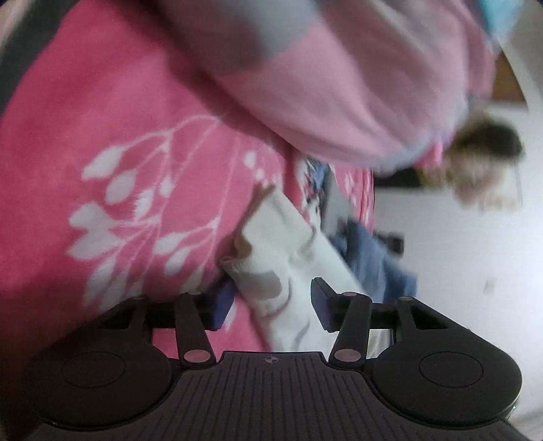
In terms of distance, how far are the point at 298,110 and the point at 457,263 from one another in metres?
1.925

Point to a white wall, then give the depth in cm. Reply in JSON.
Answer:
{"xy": [457, 254], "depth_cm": 149.5}

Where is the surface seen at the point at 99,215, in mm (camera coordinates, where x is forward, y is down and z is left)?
(82, -3, 68)

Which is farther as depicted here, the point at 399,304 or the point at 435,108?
the point at 435,108

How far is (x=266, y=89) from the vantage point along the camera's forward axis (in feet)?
0.423

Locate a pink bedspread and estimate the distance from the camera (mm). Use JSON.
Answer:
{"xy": [118, 152], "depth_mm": 88}

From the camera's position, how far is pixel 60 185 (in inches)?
2.57

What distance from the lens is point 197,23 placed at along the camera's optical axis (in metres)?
0.086

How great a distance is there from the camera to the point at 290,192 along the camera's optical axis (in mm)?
241

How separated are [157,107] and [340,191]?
360mm

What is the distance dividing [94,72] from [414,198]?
6.336 ft

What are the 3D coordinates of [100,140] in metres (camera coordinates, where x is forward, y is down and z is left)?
(0.079, -0.033, 0.069)

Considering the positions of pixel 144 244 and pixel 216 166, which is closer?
pixel 144 244

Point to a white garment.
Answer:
(288, 257)

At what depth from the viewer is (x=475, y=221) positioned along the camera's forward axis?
4.725ft

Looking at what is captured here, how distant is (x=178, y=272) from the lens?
4.78 inches

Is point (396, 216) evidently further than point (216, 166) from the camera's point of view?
Yes

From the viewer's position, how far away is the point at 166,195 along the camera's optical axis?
0.114 meters

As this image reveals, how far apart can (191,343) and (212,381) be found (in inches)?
0.76

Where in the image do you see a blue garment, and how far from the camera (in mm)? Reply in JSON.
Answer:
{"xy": [373, 265], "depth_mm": 372}

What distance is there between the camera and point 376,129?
18.9 cm
